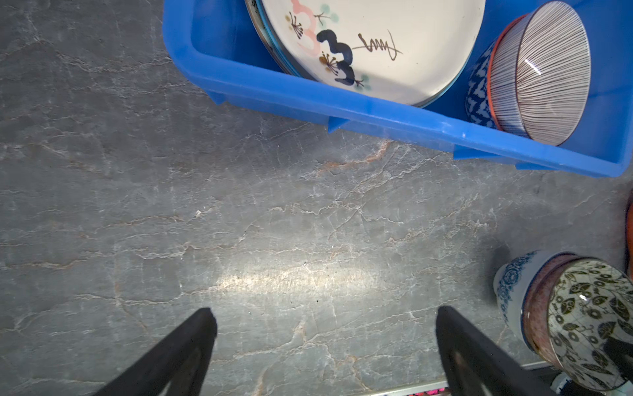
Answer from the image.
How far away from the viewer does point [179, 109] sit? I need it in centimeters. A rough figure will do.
19
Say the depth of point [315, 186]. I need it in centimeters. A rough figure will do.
23
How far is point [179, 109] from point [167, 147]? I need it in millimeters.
33
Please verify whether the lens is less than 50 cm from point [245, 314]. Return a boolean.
True
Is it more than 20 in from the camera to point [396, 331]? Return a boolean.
False
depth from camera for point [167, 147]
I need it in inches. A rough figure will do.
8
